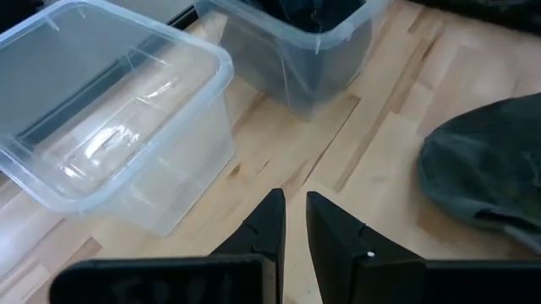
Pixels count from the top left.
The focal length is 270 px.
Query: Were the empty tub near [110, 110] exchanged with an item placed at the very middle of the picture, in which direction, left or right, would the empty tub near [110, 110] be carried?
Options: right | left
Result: right
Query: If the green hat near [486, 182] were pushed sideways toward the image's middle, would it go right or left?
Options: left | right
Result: left
